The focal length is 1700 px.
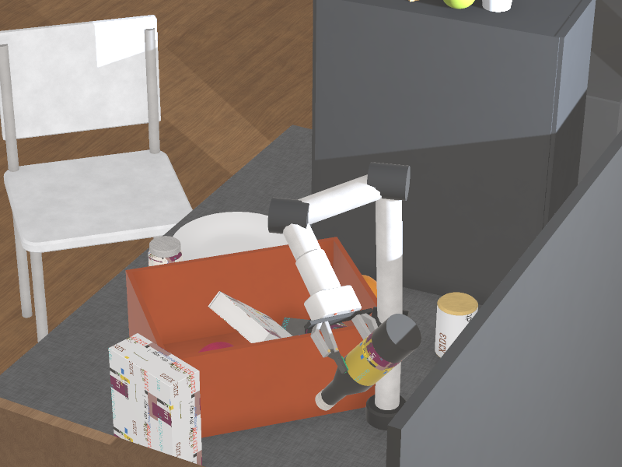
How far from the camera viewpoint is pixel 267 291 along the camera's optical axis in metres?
3.165

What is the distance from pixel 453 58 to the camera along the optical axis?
3.052 metres

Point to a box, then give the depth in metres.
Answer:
[155,398], 2.749 metres

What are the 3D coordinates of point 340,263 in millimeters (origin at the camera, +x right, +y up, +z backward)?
(55, -55, -3132)

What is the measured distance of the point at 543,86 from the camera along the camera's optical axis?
3.006 meters

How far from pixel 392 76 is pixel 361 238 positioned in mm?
361

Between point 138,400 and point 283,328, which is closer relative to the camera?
point 138,400

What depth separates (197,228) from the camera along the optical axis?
3.491 metres

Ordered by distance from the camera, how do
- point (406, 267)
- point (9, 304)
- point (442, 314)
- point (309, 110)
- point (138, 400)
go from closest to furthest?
point (138, 400), point (442, 314), point (406, 267), point (9, 304), point (309, 110)

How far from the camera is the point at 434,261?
3277mm

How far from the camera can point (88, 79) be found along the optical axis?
4.440m

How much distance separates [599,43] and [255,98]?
5.188 ft

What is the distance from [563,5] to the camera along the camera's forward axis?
3073 mm

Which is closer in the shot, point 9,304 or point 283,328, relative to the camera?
point 283,328

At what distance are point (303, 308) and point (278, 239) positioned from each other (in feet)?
0.960

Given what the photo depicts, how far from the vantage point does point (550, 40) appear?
2.960 m

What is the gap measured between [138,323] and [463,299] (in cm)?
58.8

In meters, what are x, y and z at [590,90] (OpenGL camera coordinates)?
(0.729, 0.372, -4.441)

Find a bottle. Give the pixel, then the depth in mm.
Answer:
(372,359), 2482 mm
